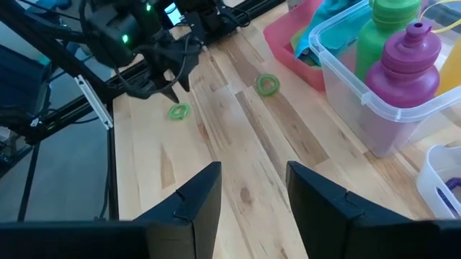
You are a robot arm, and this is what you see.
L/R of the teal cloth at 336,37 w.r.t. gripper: Right
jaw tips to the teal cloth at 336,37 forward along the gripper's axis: 27.7 centimeters
